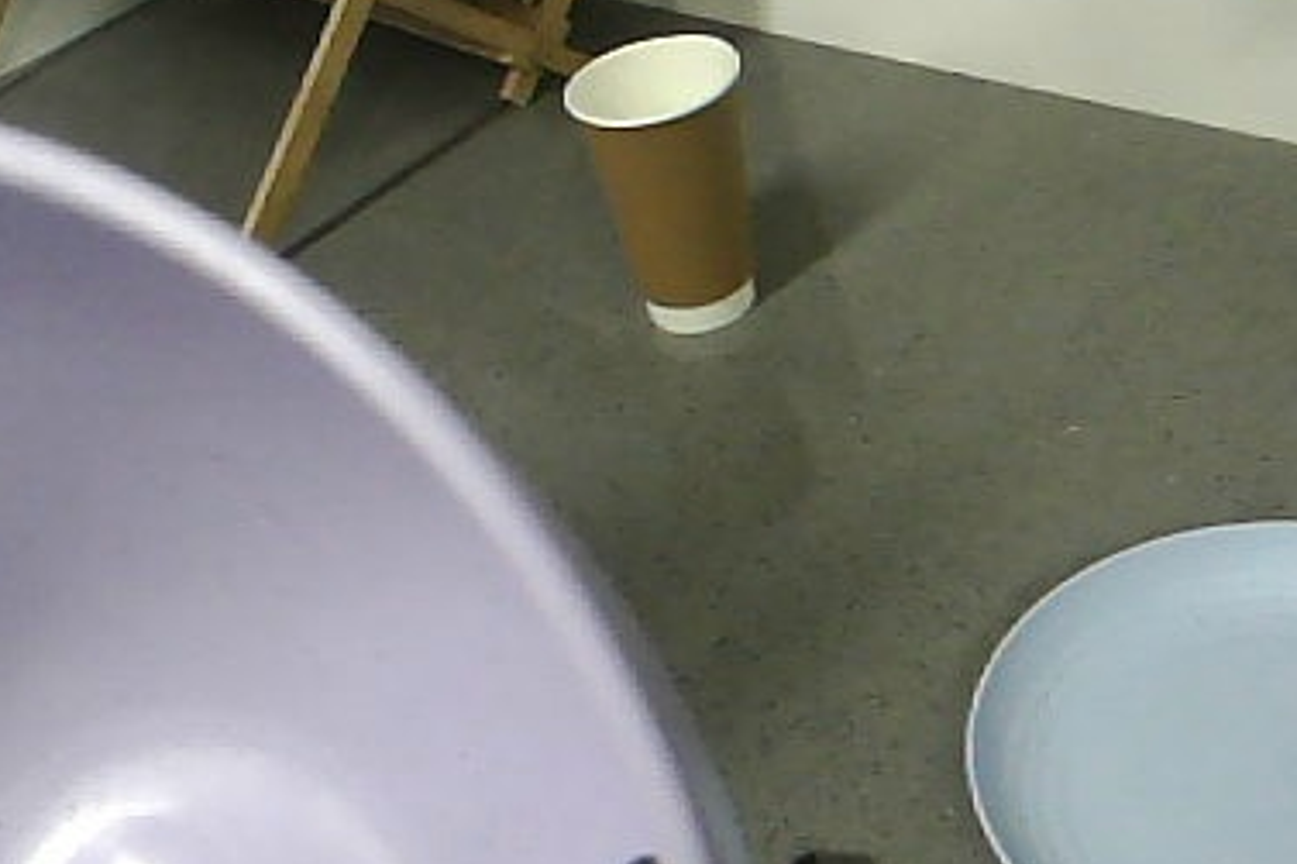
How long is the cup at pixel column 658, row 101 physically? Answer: 14.6 cm
